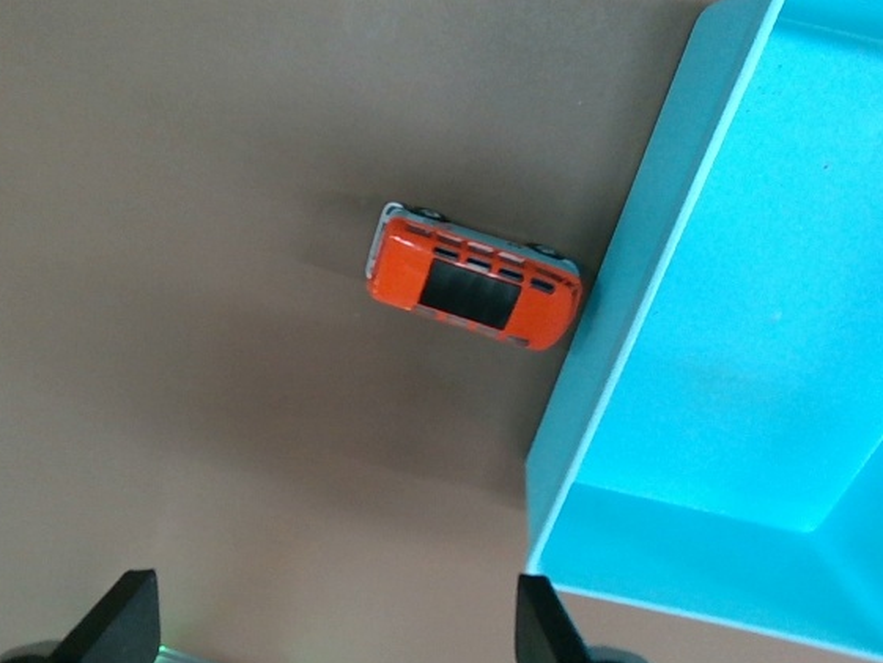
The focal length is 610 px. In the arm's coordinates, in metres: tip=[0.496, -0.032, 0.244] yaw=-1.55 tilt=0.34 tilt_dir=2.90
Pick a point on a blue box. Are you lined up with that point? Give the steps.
Blue box: at (705, 459)
Where the gripper would land: (397, 291)
Error right in the image ≈ 0.214 m
Error up in the image ≈ -0.115 m
Image right, in the arm's axes = (cos(yaw), sin(yaw)) = (cos(-1.55), sin(-1.55)) = (0.021, -1.000)
Image up, in the arm's axes = (-sin(yaw), cos(yaw)) = (1.000, 0.021)
Move = error right · image right + error up · image up = 0.214 · (0.021, -1.000) + (-0.115) · (1.000, 0.021) = (-0.111, -0.216) m
New position = tip + move = (0.496, -0.032) + (-0.111, -0.216) = (0.385, -0.248) m
Distance to move = √((-0.111)² + (-0.216)²) = 0.243 m
Lined up (within 0.02 m)? 0.243 ≥ 0.02, so no
